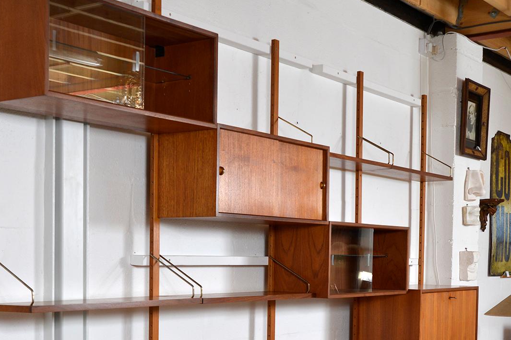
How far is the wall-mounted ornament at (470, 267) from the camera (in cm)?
595.7
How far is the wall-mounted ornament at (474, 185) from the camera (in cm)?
595.7
